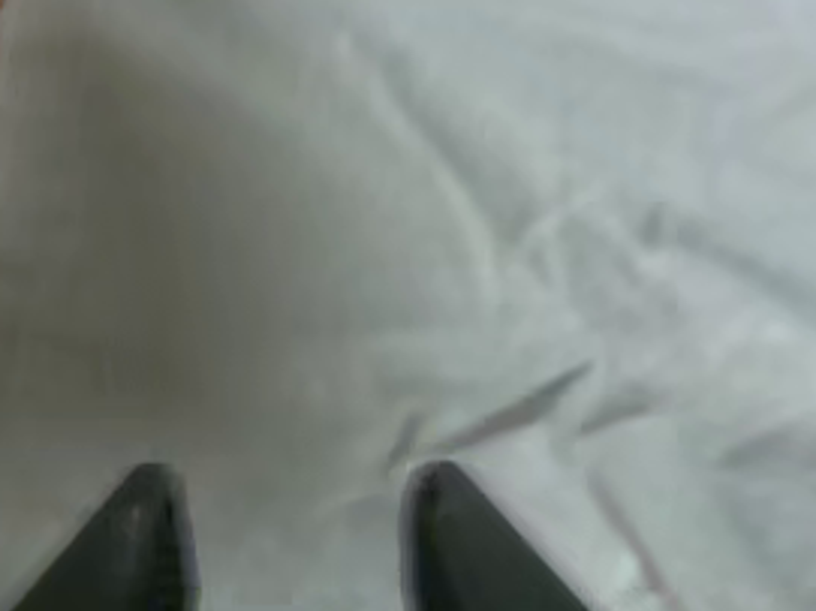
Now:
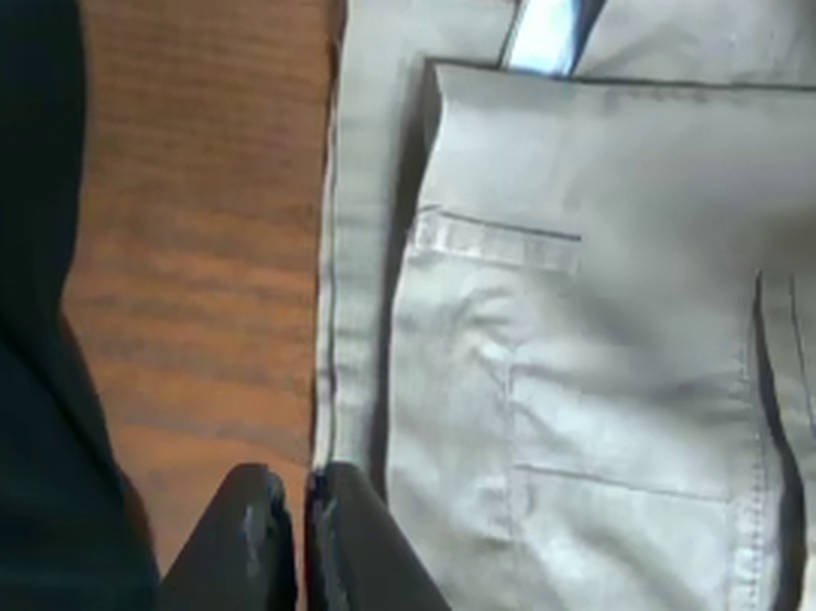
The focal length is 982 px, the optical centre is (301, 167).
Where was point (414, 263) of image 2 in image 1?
hidden
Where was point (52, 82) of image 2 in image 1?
out of view
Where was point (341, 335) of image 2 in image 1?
out of view
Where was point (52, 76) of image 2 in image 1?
out of view
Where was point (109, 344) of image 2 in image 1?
out of view
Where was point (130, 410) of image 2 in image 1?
out of view
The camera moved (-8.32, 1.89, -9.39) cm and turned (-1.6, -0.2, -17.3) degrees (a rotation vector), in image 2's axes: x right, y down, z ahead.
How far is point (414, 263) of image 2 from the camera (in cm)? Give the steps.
In image 1: hidden, so can't triangulate
Estimated depth ≈ 26.1 cm
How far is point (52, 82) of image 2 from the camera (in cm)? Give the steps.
In image 1: out of view, so can't triangulate
Estimated depth ≈ 26.0 cm
